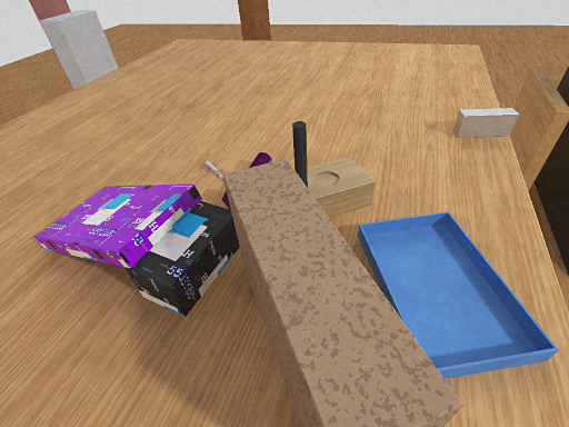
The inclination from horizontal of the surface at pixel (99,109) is 0 degrees.
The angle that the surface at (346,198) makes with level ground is 90 degrees.
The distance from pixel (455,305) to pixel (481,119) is 27.9 cm.
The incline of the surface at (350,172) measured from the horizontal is 0 degrees.
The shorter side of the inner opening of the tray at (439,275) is 8.3 cm.
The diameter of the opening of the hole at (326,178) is 2.6 cm.
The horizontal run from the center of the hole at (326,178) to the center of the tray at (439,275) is 13.7 cm.
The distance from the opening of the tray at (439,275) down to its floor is 1.4 cm.
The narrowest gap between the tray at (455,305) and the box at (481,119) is 17.7 cm.
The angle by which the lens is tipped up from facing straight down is 48 degrees.
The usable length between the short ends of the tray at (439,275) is 13.1 cm.
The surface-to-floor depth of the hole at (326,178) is 0.3 cm.
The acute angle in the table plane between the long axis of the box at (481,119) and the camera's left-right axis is 4 degrees.
